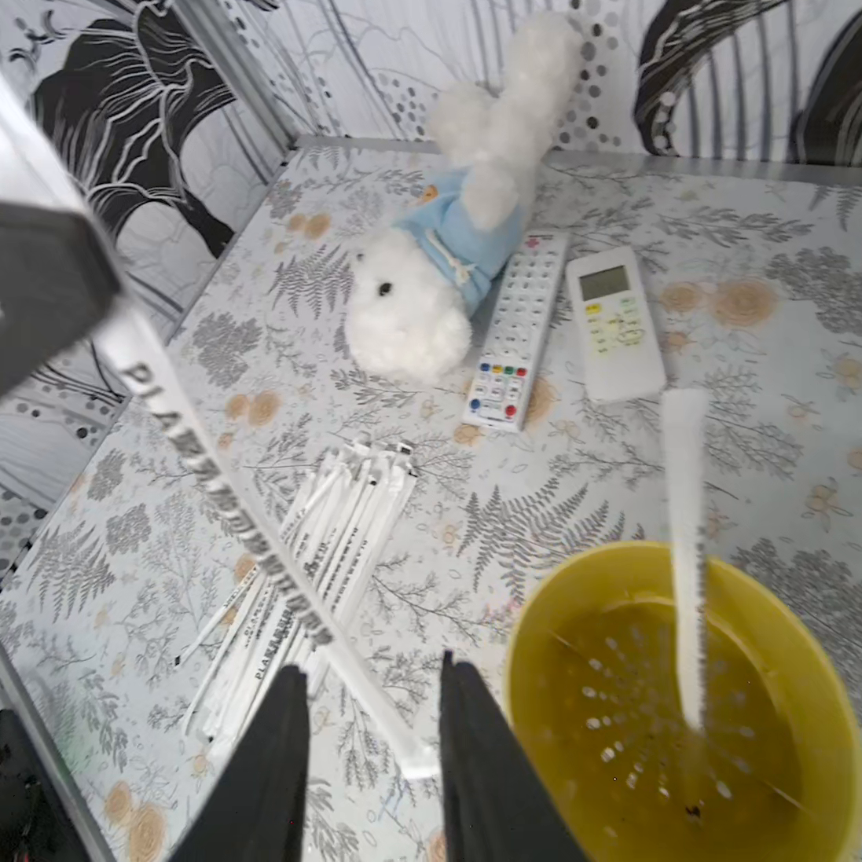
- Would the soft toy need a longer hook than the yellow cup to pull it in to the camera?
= yes
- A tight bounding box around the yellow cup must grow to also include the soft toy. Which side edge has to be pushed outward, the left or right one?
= left
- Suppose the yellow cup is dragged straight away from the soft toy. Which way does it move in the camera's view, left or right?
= right
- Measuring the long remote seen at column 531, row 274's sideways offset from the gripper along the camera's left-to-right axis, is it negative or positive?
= positive
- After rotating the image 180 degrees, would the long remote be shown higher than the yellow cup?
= no
